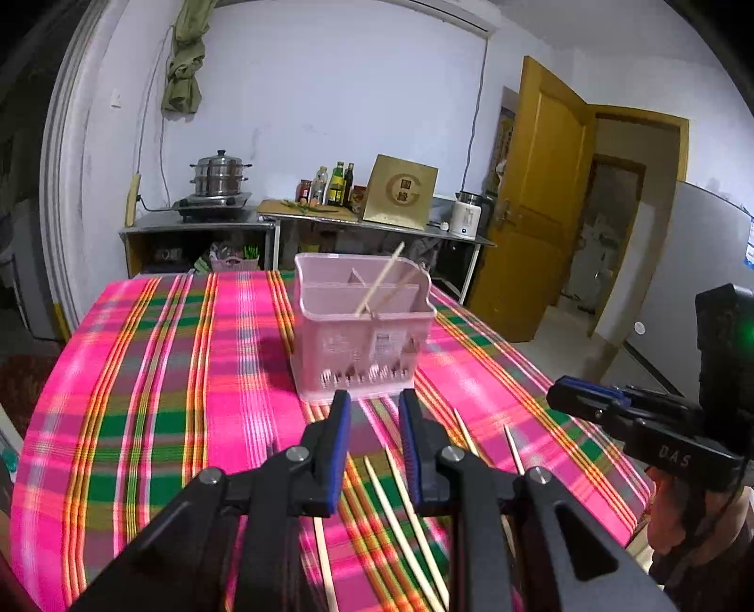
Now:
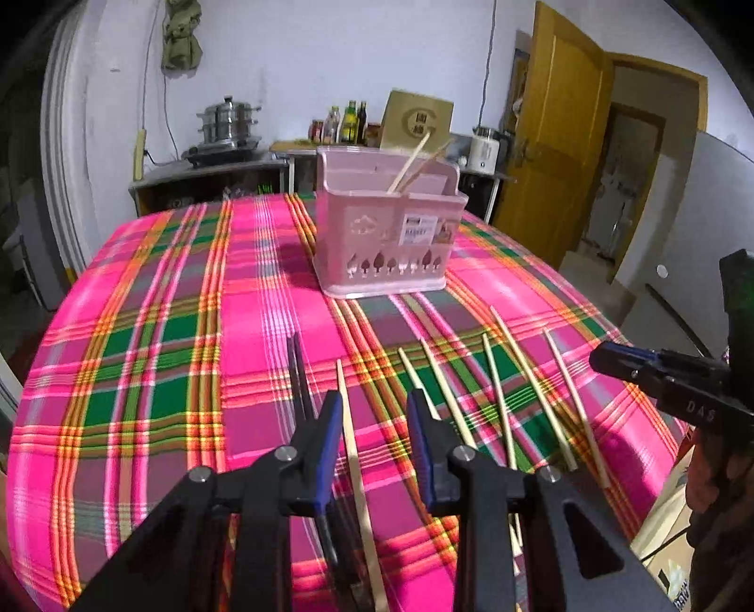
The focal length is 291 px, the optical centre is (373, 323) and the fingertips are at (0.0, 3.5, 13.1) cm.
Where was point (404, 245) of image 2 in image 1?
[374, 358]
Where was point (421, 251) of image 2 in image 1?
[390, 361]
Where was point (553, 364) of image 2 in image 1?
[510, 461]
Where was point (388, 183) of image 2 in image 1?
[360, 299]
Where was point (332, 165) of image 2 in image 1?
[309, 278]
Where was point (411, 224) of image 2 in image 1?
[380, 340]
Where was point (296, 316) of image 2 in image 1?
[275, 422]
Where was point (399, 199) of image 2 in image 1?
[369, 321]
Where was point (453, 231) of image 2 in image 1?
[421, 340]
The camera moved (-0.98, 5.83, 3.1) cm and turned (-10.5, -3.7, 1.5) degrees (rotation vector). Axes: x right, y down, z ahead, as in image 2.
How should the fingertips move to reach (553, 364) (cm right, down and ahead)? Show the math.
Match in image 1: (510, 461)
Lens distortion: too large to triangulate
Estimated depth: about 25.5 cm
Right of the camera: about 18.5 cm
Down from the camera: about 4.2 cm
Offset = (right, down, depth) - fingertips = (18.5, 4.2, 25.5) - (0.0, 3.5, 13.1) = (18.5, 0.7, 12.4) cm
Between the fingers? no
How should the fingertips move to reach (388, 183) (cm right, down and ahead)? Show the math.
Match in image 1: (360, 299)
Lens distortion: too large to triangulate
Estimated depth: about 27.7 cm
Right of the camera: about 1.6 cm
Down from the camera: about -14.6 cm
Offset = (right, down, depth) - fingertips = (1.6, -14.6, 27.7) - (0.0, 3.5, 13.1) = (1.6, -18.1, 14.6) cm
Between the fingers? no
